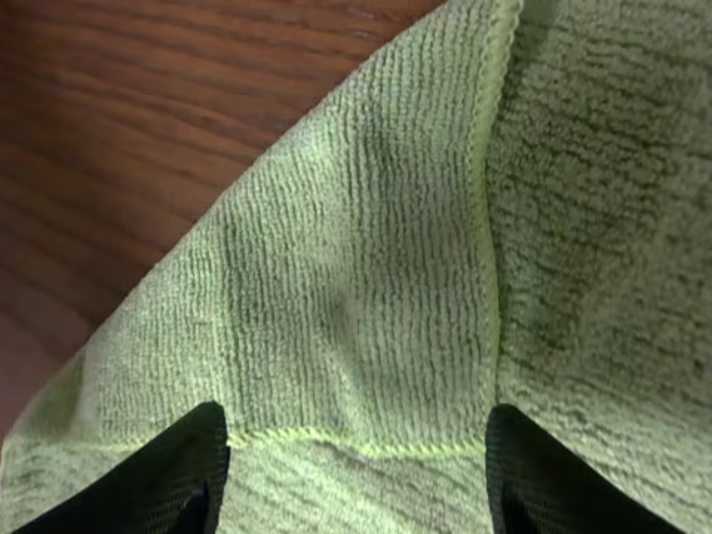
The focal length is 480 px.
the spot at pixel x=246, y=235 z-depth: 121 millimetres
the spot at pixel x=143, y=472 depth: 65 millimetres
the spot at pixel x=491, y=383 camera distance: 109 millimetres
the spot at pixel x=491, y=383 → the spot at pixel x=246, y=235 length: 69 millimetres
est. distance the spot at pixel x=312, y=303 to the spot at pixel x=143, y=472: 61 millimetres
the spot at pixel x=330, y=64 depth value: 113 millimetres
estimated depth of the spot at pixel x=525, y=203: 102 millimetres
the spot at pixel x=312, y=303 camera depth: 120 millimetres
